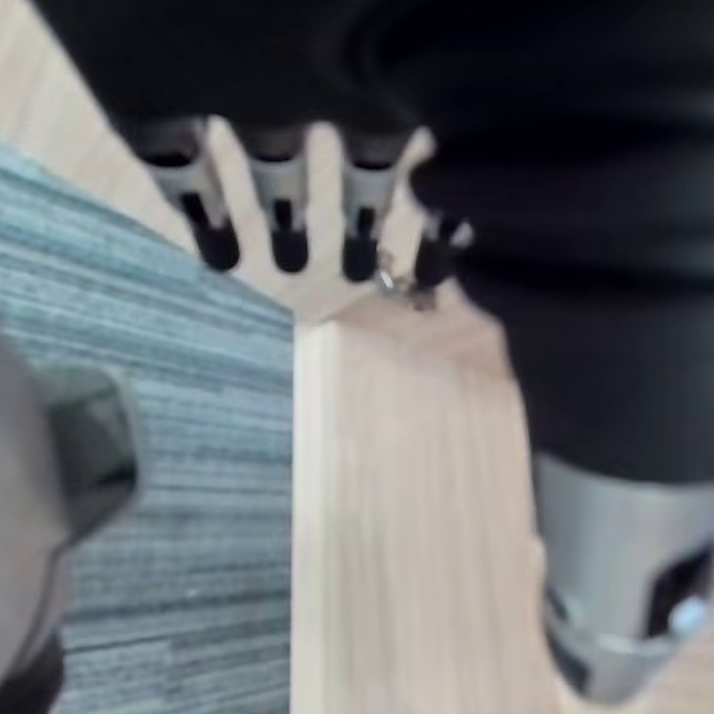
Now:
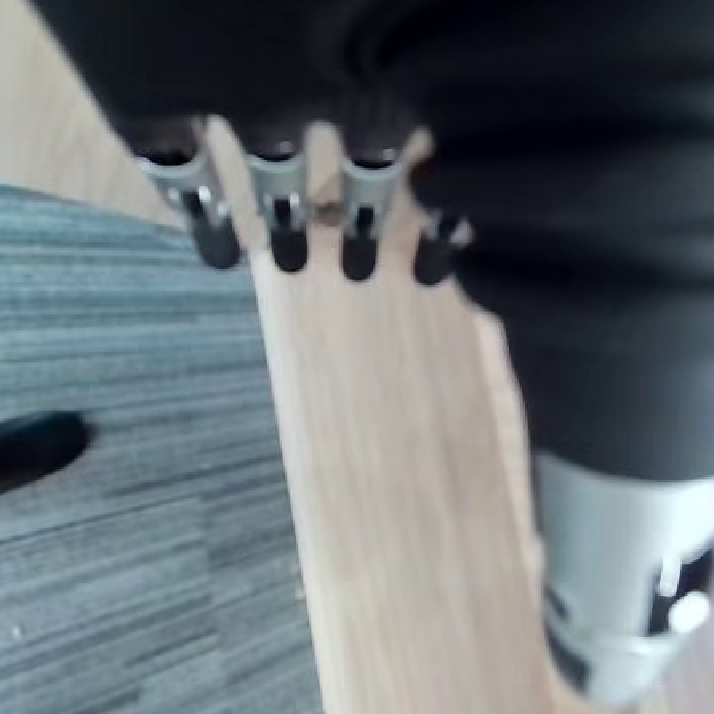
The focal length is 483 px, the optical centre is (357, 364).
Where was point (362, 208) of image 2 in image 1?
on the gripper
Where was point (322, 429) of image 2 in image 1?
[357, 563]
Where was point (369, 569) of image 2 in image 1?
out of view
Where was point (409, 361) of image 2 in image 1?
[456, 489]
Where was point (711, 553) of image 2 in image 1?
on the gripper
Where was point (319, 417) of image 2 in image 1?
[355, 544]
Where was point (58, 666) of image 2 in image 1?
out of view
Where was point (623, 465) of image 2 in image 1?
on the gripper
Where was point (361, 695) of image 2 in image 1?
out of view
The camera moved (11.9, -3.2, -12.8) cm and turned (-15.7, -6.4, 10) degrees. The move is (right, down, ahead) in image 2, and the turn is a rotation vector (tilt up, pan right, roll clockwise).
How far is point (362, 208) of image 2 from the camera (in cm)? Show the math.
Same point in image 1: it moves with the camera, so can't triangulate
Estimated depth ≈ 12.6 cm
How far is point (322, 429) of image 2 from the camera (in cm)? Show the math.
Same point in image 1: (357, 563)
Lens distortion: small
With the camera's turn undone = (357, 563) rotated by (15.7, 6.4, -10) degrees = (431, 415)
Disparity in x = 431 − 322 = 109 px
Pixels from centre = 431 − 357 = 74 px
Depth = (focal length × move right − pixels from centre × move ahead) / disparity = (483 × 11.9 − 74 × (-12.8)) / 109 = (5747.7 − (-947.2)) / 109 = 6694.9 / 109 = 61.4 cm
